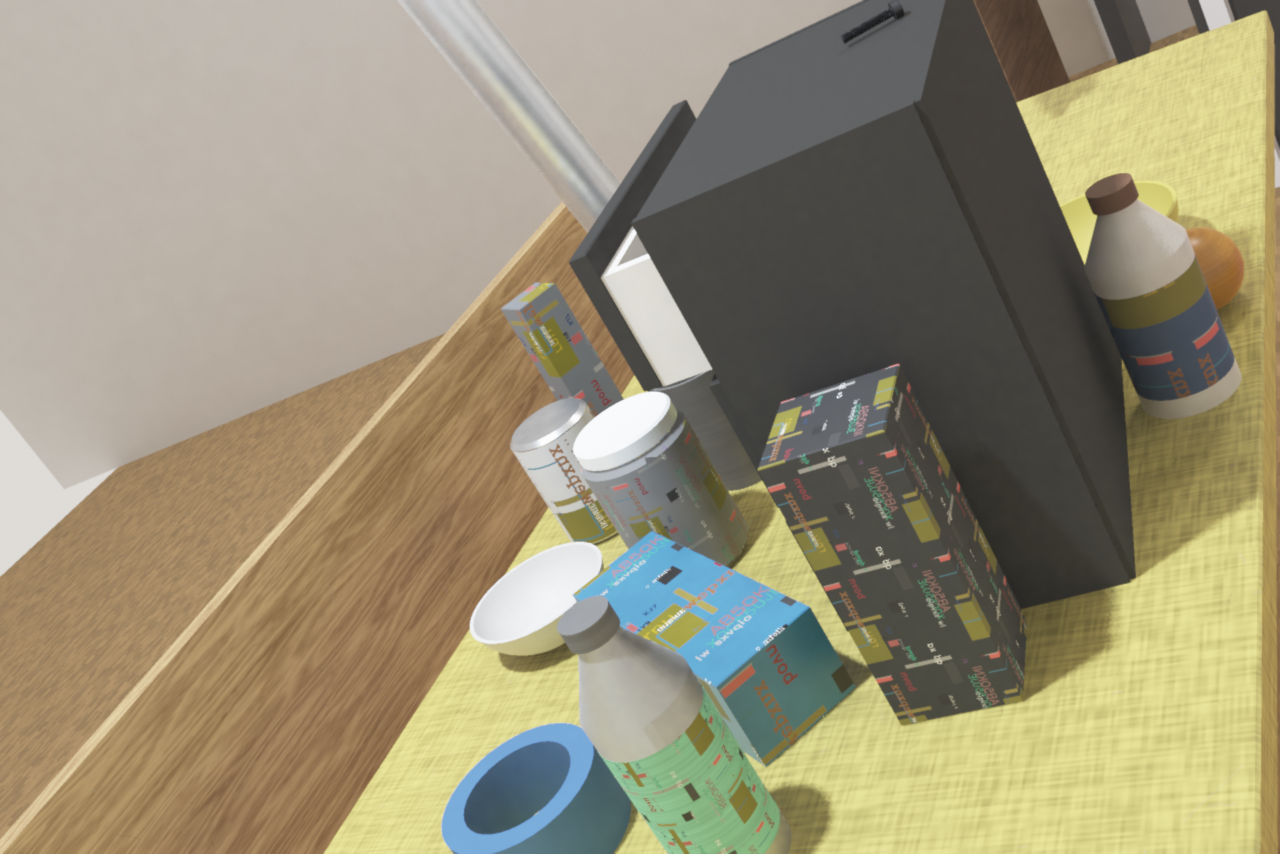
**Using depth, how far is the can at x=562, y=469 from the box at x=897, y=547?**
0.467 m

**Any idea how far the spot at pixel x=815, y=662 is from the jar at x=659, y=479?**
0.220 m

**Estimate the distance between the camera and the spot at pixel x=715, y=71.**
4.289 m

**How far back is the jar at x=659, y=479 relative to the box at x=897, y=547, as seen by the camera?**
0.272 m

